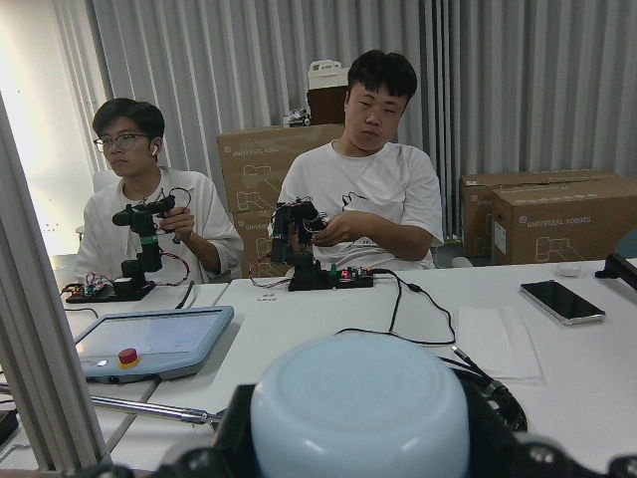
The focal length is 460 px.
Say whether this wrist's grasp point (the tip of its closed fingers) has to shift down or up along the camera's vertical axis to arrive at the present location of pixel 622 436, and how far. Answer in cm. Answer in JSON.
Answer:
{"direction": "down", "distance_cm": 18.5}

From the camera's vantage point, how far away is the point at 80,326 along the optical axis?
3.300 ft

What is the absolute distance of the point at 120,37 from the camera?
10.263ft

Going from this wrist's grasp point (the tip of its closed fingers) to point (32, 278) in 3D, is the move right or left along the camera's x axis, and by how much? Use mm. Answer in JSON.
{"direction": "left", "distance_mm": 259}

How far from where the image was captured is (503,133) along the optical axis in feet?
10.30

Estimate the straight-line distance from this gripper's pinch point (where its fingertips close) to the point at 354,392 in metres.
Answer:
0.05

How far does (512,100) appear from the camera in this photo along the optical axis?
3064mm

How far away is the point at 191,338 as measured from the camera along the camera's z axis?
84.1 cm

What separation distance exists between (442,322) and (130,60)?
10.125ft

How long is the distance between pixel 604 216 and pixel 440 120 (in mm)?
1186

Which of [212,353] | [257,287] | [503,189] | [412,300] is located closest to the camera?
[212,353]

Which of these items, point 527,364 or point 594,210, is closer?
point 527,364

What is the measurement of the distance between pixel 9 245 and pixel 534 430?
620mm

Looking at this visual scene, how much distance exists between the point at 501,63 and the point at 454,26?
0.39 meters

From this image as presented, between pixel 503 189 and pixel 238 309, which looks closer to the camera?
pixel 238 309

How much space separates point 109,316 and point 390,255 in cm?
77.1

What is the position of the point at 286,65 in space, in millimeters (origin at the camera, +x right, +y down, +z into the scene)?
(-230, -1159, 3086)

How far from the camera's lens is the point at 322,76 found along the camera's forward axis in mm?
2725

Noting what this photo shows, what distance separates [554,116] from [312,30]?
5.560 feet

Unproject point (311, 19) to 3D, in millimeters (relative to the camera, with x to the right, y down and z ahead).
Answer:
(-62, -1417, 2987)

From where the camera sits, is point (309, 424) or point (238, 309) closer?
point (309, 424)

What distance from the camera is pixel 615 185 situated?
2.58m

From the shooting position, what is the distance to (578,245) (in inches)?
97.13

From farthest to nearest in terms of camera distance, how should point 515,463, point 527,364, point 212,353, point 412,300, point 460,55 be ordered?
1. point 460,55
2. point 412,300
3. point 212,353
4. point 527,364
5. point 515,463

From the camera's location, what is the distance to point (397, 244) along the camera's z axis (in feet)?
4.44

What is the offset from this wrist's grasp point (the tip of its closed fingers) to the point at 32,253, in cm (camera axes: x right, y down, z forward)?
(-25.8, -4.5, 23.4)

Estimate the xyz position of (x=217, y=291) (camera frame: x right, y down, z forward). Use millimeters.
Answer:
(-249, 126, 1116)
